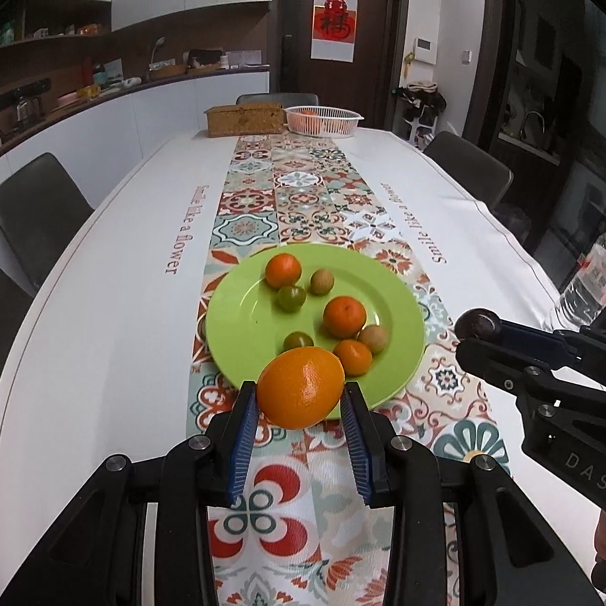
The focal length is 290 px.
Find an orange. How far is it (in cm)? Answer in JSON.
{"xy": [299, 388], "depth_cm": 10.5}
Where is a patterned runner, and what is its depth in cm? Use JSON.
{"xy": [301, 541], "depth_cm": 16.6}
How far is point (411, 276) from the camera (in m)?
0.360
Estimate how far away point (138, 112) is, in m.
1.291
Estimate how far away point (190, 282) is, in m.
0.337
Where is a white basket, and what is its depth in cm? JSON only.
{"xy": [314, 120], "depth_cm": 75.2}
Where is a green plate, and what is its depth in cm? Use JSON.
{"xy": [247, 329], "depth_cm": 28.2}
